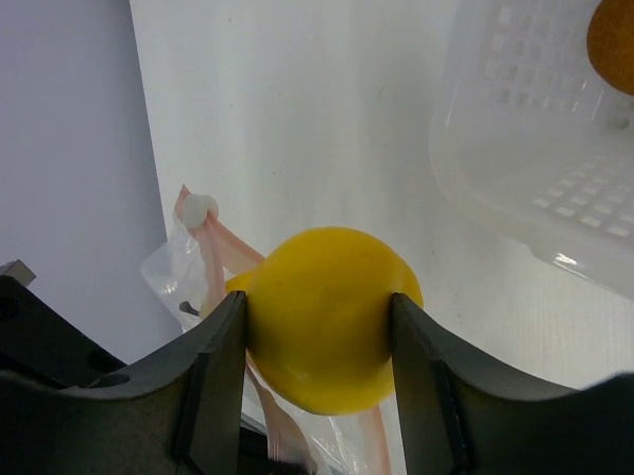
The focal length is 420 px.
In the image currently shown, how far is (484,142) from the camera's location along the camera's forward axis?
0.194 m

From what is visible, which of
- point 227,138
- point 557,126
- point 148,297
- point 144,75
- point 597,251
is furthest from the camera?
point 148,297

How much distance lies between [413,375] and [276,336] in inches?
1.90

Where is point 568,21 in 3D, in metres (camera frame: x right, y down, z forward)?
(0.120, -0.103, 0.196)

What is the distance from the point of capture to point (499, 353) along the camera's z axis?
0.975 feet

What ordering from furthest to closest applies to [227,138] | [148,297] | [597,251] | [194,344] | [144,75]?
[148,297]
[144,75]
[227,138]
[597,251]
[194,344]

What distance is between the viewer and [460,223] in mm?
303

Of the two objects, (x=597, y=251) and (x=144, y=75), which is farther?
(x=144, y=75)

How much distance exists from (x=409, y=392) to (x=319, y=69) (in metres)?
0.339

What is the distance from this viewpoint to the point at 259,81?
1.467 ft

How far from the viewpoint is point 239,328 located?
10.9cm

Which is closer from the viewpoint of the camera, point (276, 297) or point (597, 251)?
point (276, 297)

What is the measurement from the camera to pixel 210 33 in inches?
19.69

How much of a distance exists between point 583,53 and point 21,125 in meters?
0.684

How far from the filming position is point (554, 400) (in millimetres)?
41

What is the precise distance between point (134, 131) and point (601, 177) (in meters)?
0.691

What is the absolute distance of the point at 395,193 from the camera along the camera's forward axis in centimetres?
34.2

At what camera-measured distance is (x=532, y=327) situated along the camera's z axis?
27.6cm

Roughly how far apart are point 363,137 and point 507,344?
0.199 m

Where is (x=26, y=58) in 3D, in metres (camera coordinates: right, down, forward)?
(-0.414, -0.254, 0.602)

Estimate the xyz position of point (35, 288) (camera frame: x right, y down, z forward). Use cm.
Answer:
(-41.7, 7.6, 61.7)

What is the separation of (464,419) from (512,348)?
261 millimetres

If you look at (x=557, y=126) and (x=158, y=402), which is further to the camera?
(x=557, y=126)
